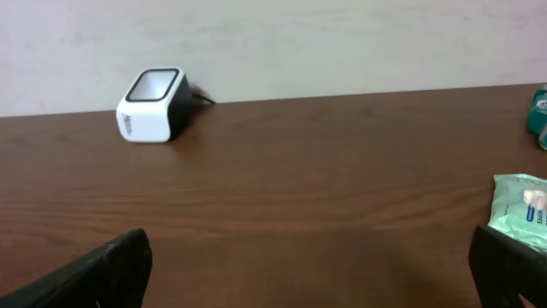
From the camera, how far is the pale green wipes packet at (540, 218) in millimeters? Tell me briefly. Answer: That's 271 millimeters.
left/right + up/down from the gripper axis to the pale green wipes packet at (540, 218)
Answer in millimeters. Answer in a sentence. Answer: The gripper should go 204 millimeters to the right and 101 millimeters down.
